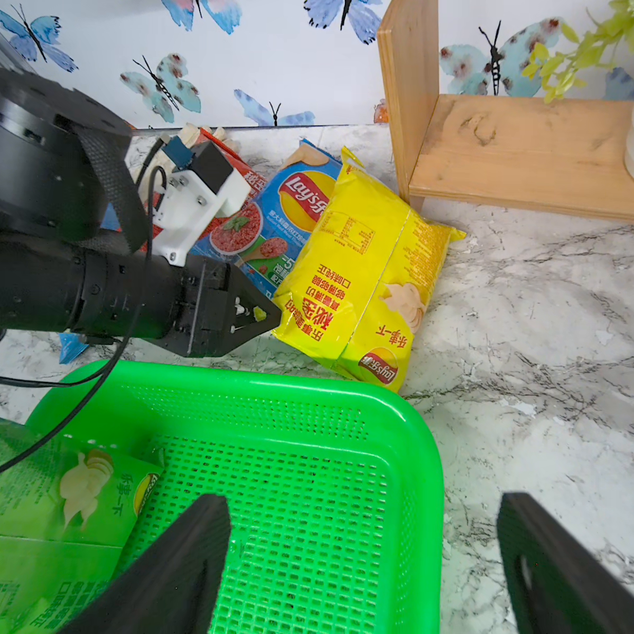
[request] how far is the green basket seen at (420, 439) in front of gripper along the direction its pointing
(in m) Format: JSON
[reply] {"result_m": 0.125}
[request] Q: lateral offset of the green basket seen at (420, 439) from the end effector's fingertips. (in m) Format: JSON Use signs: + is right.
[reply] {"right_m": 0.045}
